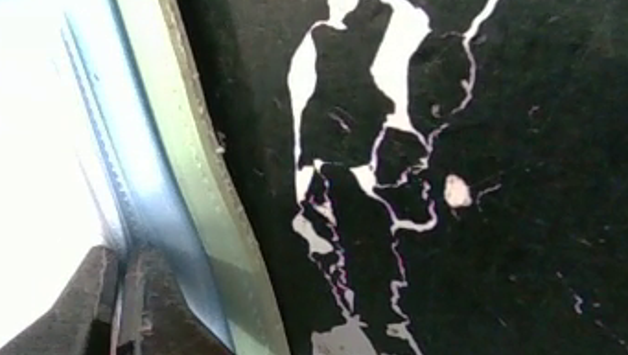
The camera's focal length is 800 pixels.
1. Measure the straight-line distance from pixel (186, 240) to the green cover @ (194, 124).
0.9 in.
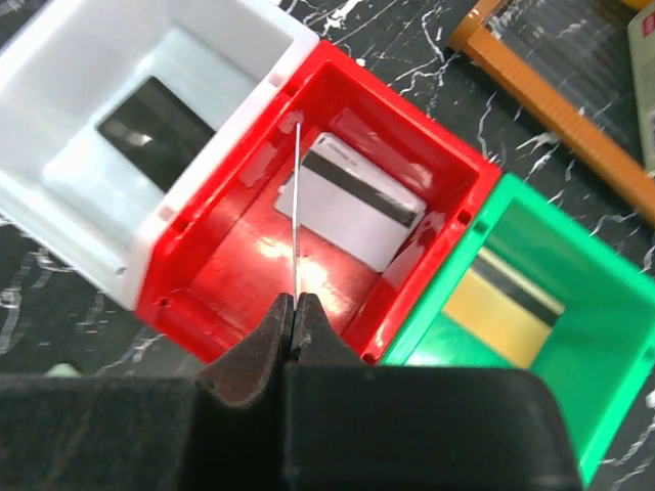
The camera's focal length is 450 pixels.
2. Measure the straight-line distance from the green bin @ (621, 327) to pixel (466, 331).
3.5 in.
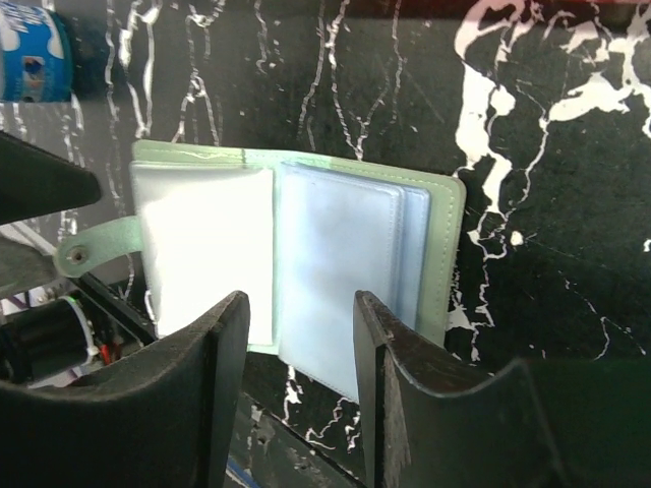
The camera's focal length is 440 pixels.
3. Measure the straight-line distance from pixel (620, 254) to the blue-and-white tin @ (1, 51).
13.7 in.
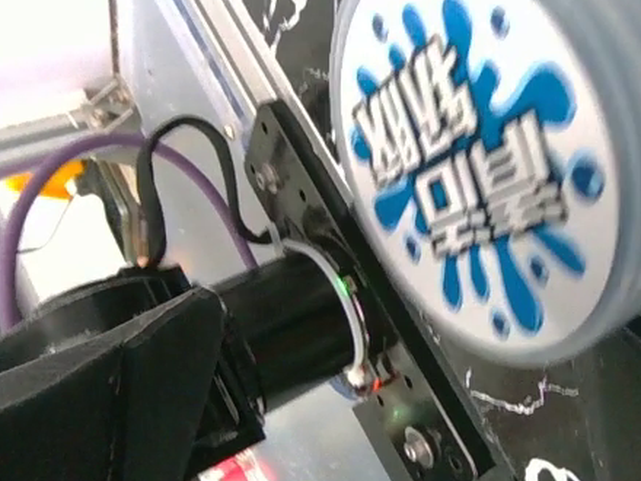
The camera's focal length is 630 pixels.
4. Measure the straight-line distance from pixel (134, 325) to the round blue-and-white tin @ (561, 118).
3.4 in.
